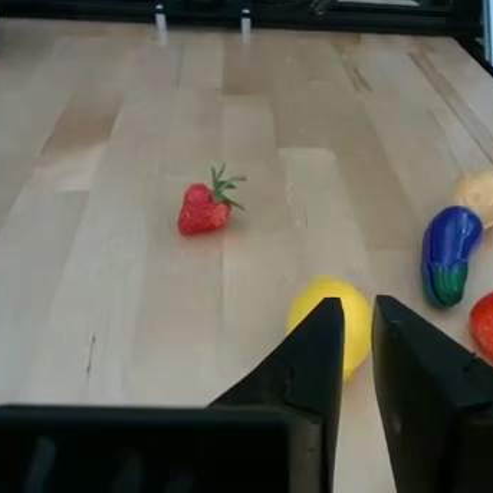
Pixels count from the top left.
the eggplant at pixel (453, 236) est. width	2.8 cm.
measured distance the eggplant at pixel (453, 236) to the lemon at pixel (328, 286)	9.8 cm.
larger camera distance the lemon at pixel (328, 286) or the eggplant at pixel (453, 236)	The eggplant.
